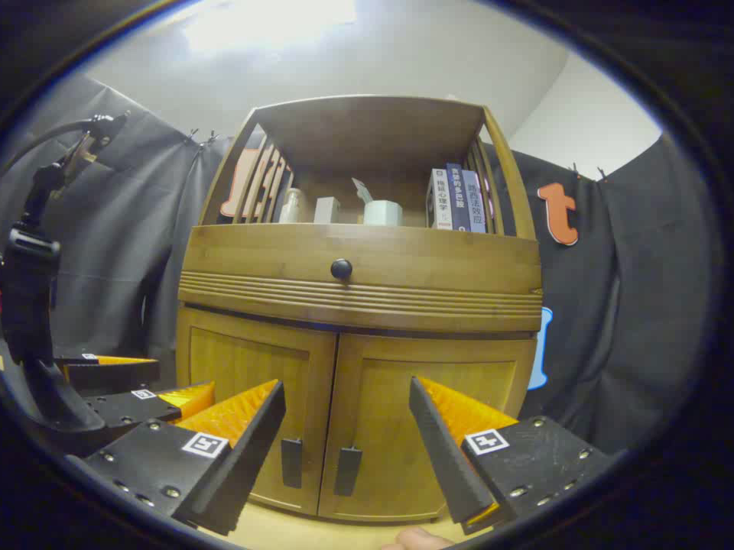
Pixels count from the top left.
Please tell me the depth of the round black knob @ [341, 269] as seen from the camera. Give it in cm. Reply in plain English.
Relative to the camera, the round black knob @ [341, 269] sits at a depth of 29.8 cm.
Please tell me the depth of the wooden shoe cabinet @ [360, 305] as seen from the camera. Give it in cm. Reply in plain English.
Relative to the camera, the wooden shoe cabinet @ [360, 305] sits at a depth of 29.9 cm.
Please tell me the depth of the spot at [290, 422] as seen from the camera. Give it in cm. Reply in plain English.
Relative to the camera, the spot at [290, 422] sits at a depth of 27.5 cm.
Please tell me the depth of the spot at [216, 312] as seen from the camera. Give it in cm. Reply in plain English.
Relative to the camera, the spot at [216, 312] sits at a depth of 30.9 cm.
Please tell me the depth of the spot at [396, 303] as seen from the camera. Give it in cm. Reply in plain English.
Relative to the camera, the spot at [396, 303] sits at a depth of 29.8 cm.
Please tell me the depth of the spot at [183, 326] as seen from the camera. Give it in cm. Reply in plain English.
Relative to the camera, the spot at [183, 326] sits at a depth of 29.9 cm.
